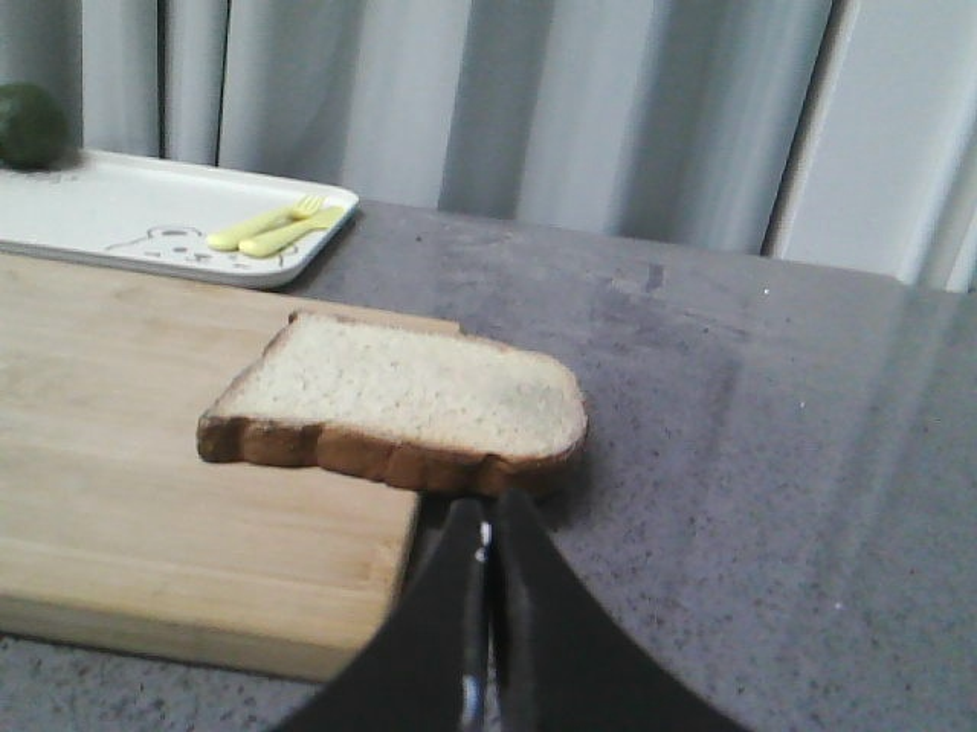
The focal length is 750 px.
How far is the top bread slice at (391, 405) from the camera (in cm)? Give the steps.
Real size: about 13.6 cm
Endpoints: (233, 383), (585, 432)
Size in pixels = sqrt((585 - 233)^2 + (432 - 383)^2) = 355 px
Depth = focal length * real size / size in pixels = 750 * 13.6 / 355 = 28.7 cm
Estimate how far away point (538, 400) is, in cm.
31.3
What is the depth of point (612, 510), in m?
0.30
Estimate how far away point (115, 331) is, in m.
0.35
